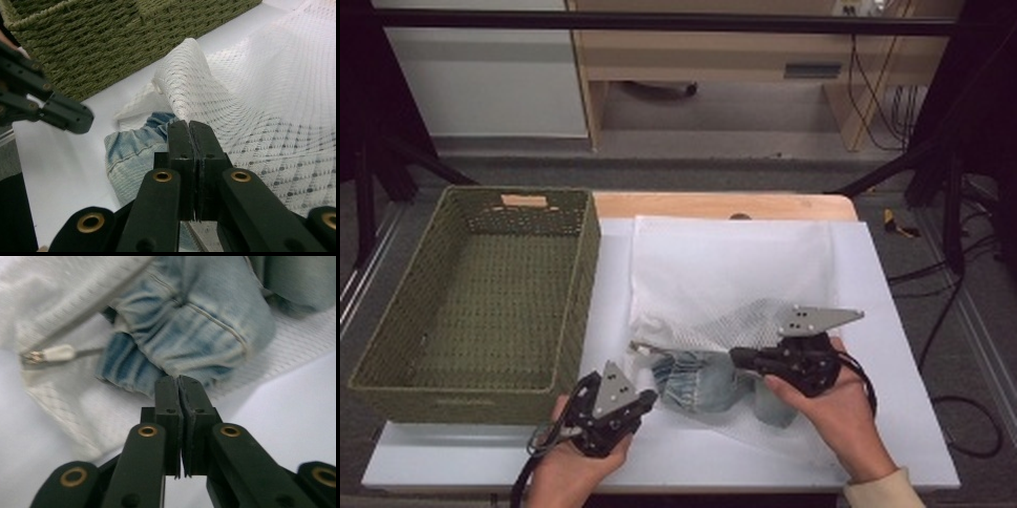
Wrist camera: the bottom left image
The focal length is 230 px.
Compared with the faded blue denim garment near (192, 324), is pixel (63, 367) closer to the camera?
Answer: no
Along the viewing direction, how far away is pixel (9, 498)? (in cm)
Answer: It's roughly 14 cm from the lens.
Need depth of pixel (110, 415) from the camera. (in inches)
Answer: About 7 in.
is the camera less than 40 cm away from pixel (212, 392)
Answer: yes
